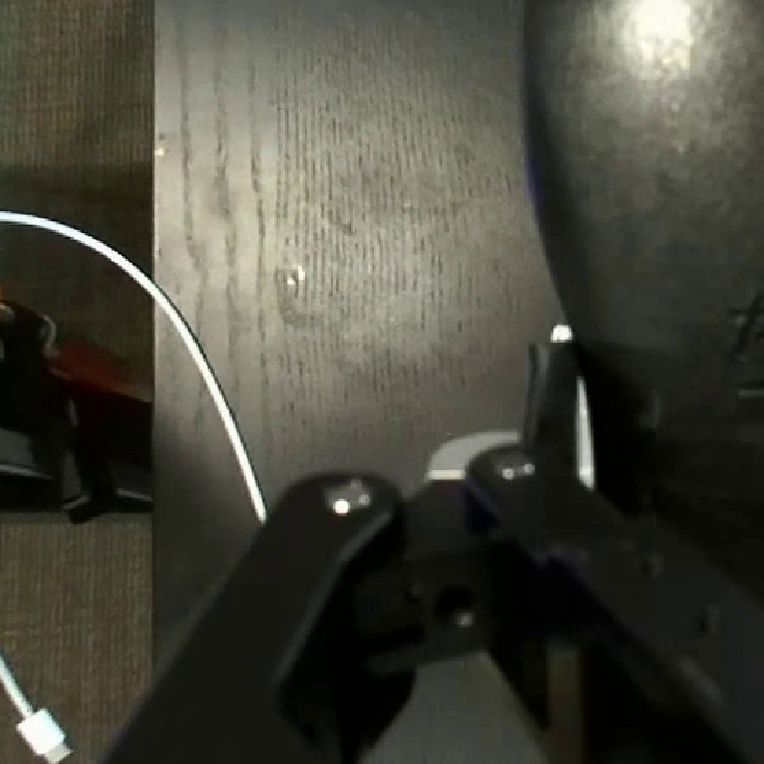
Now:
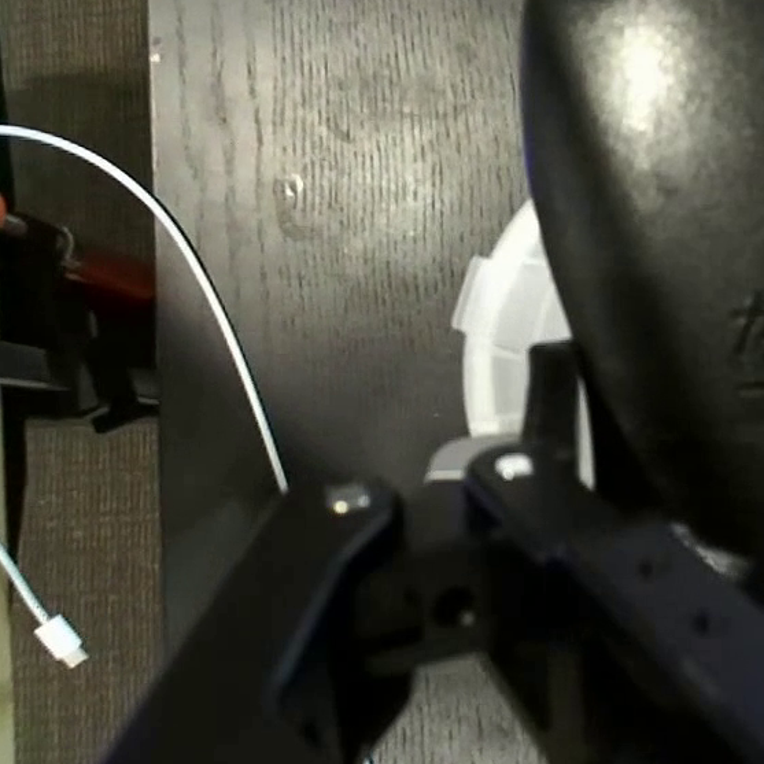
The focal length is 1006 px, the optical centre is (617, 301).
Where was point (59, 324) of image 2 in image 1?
[43, 411]
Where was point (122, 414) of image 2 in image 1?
[101, 505]
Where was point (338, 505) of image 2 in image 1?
on the gripper
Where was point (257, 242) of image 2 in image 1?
[257, 330]
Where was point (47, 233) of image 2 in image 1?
[32, 322]
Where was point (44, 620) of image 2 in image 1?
[28, 714]
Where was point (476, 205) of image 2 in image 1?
[474, 295]
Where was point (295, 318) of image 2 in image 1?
[295, 405]
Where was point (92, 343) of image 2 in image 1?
[73, 432]
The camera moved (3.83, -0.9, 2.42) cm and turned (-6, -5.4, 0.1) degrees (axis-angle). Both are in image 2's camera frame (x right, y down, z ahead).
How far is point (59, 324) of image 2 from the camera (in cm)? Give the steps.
In image 1: (43, 411)
Lens distortion: small
Corrected for the turn = (43, 411) rotated by (6, 5.4, -0.1) degrees = (166, 303)
Parallax in x = 166 - 59 = 107 px
Pixels from centre = 166 - 617 = -451 px
Depth = (focal length × move right - pixels from centre × move ahead) / parallax = (1006 × 3.83 - (-451) × 2.42) / 107 = (3852.98 - (-1091.42)) / 107 = 4944.4 / 107 = 46.2 cm
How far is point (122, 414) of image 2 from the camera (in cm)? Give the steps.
In image 1: (101, 505)
Lens distortion: small
Corrected for the turn = (101, 505) rotated by (6, 5.4, -0.1) degrees = (223, 392)
Parallax in x = 223 - 122 = 101 px
Pixels from centre = 223 - 617 = -394 px
Depth = (focal length × move right - pixels from centre × move ahead) / parallax = (1006 × 3.83 - (-394) × 2.42) / 101 = (3852.98 - (-953.48)) / 101 = 4806.46 / 101 = 47.6 cm
